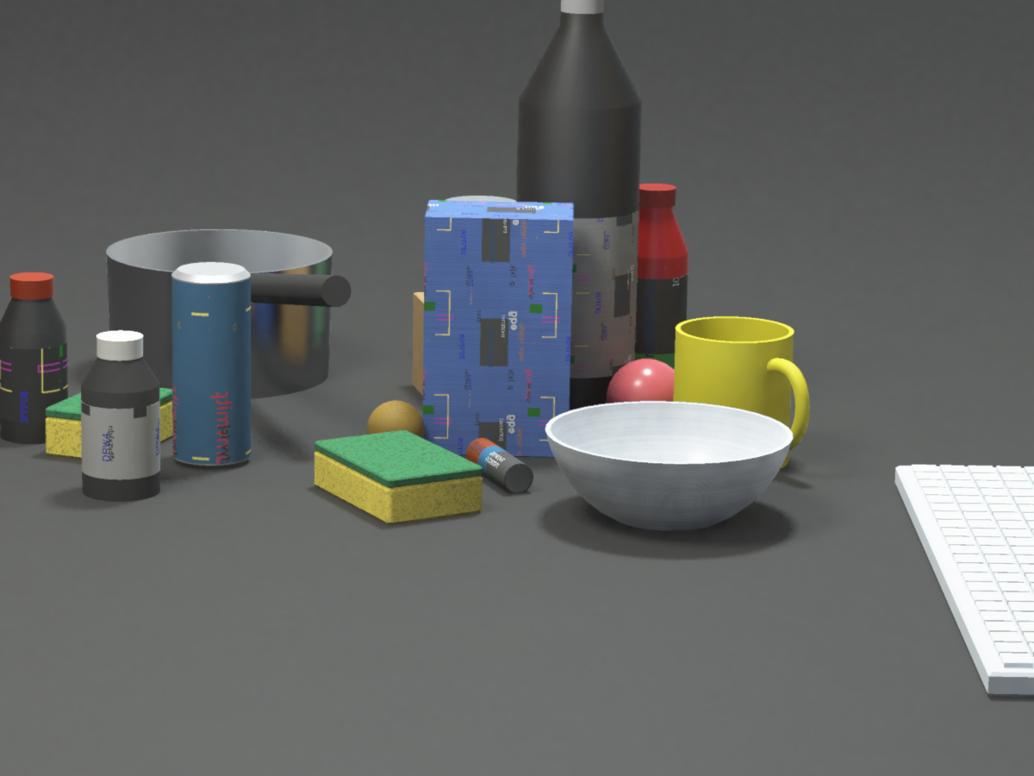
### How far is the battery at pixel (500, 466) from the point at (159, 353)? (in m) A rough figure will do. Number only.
0.3

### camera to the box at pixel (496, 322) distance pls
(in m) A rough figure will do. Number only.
2.2

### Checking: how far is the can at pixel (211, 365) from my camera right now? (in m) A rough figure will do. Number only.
2.2

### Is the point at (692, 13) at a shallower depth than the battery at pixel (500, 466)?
nope

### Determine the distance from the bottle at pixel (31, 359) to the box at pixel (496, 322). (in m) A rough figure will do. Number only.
0.3

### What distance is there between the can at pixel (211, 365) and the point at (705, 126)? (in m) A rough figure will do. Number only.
1.6

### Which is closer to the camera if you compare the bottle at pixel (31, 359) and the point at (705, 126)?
bottle at pixel (31, 359)

